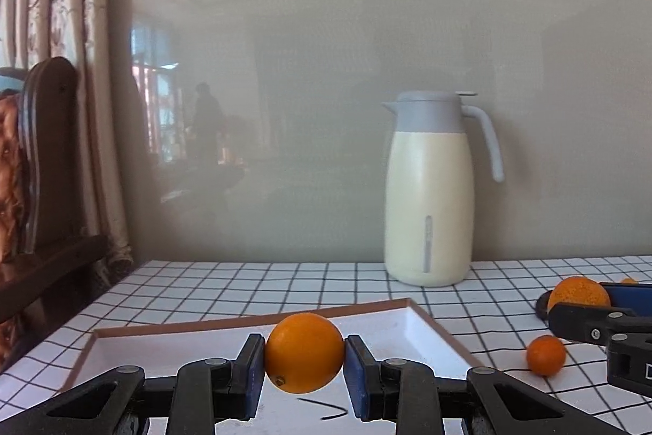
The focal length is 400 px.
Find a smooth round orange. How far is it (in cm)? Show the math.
Pixel: (304, 350)
Opposite edges: (304, 312), (304, 393)
Span in pixels = 393 − 312 = 81 px
Physical span ≈ 2.9 cm
Distance = focal length × physical span ÷ span in pixels = 400 × 2.9 ÷ 81 = 14.3 cm
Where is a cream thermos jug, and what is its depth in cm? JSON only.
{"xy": [428, 179], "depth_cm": 50.5}
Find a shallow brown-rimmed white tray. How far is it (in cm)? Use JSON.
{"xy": [315, 422], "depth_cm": 29.7}
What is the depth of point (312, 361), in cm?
13.6
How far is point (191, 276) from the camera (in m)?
0.63
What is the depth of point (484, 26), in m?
0.55
